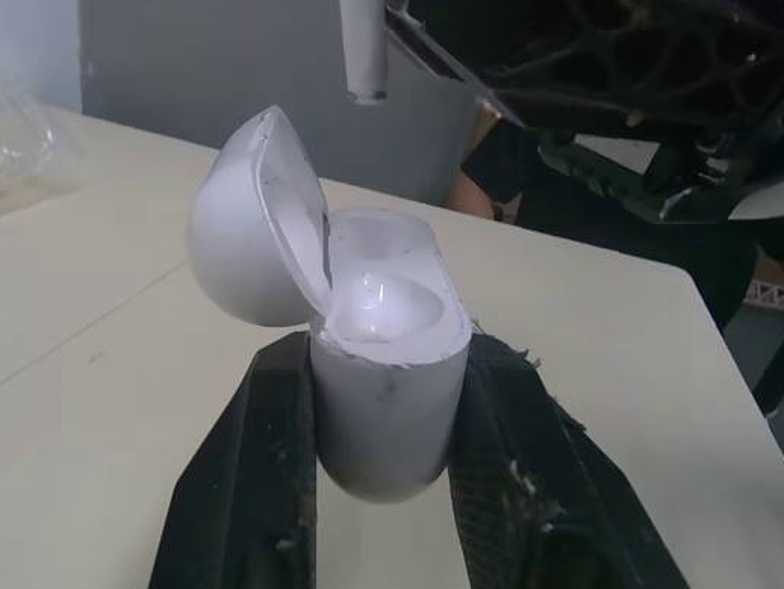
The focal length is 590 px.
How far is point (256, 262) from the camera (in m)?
0.072
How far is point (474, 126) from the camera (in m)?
0.797
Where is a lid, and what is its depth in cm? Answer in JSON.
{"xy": [259, 221], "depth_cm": 7.0}
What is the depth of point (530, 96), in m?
0.083
